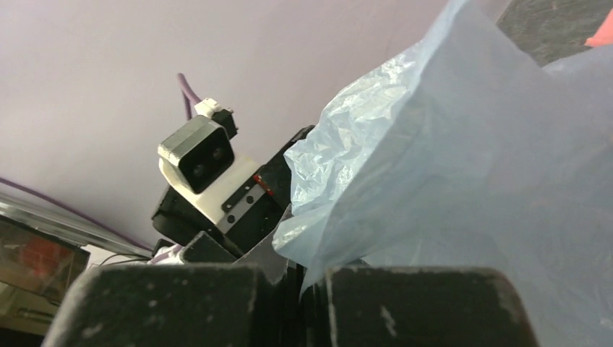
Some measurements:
distance from camera to the spot at (x=264, y=62), in m?
Answer:
0.651m.
distance from camera to the spot at (x=190, y=232), in m?
Answer:
0.280m.
distance from camera to the spot at (x=86, y=291), in m?
Answer:
0.032m.
